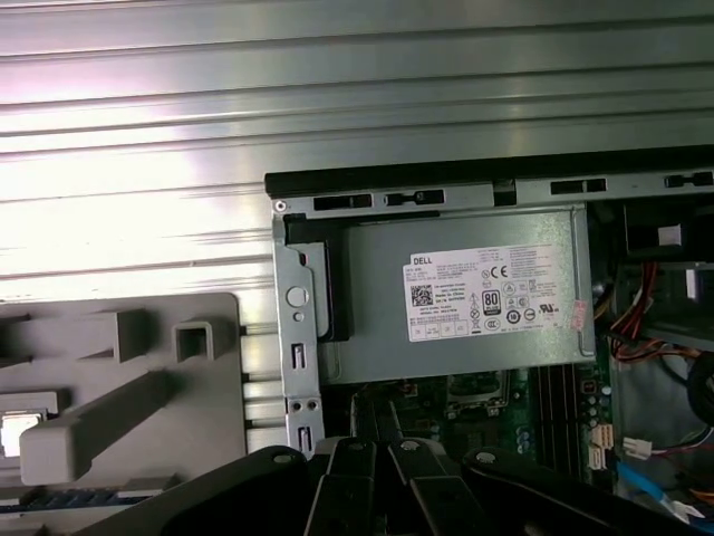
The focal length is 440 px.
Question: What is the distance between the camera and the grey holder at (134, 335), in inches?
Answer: approx. 13.7 inches

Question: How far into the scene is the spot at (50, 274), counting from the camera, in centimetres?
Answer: approx. 36.7 centimetres

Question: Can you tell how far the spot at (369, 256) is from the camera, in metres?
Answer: approx. 0.215 metres

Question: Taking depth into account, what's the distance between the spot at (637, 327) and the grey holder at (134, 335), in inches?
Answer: approx. 15.1 inches

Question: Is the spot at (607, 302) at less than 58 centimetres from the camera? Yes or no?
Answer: yes

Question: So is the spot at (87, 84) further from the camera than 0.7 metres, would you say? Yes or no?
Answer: no

